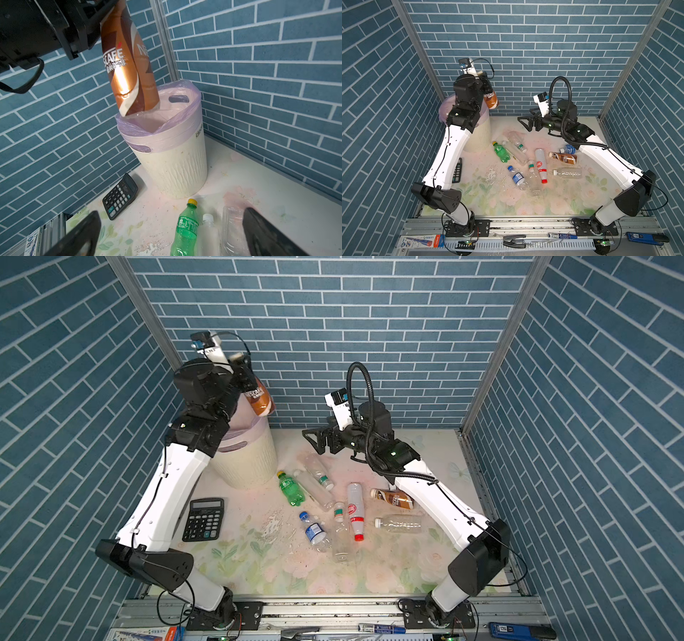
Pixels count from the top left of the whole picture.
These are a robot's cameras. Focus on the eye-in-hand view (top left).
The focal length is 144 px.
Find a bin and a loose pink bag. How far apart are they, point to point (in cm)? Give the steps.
Bin: pixel (174, 168), depth: about 42.6 cm
Loose pink bag: pixel (138, 130), depth: about 36.2 cm
Difference across the image: about 13.8 cm
Depth difference = 42.6 - 36.2 = 6.4 cm
Straight-line distance = sqrt(difference across the image^2 + depth difference^2) = sqrt(13.8^2 + 6.4^2) = 15.2 cm
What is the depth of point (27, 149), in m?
0.50
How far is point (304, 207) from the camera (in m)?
0.41
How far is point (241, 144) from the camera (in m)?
0.61
